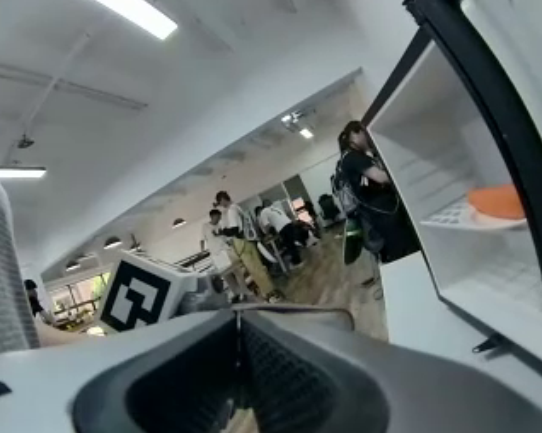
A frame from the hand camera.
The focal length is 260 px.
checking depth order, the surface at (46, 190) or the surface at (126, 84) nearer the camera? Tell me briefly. The surface at (126, 84) sits closer.
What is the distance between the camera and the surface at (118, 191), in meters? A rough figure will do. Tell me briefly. 3.4 m from the camera.
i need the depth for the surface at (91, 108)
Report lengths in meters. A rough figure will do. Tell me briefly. I'd say 2.7 m.
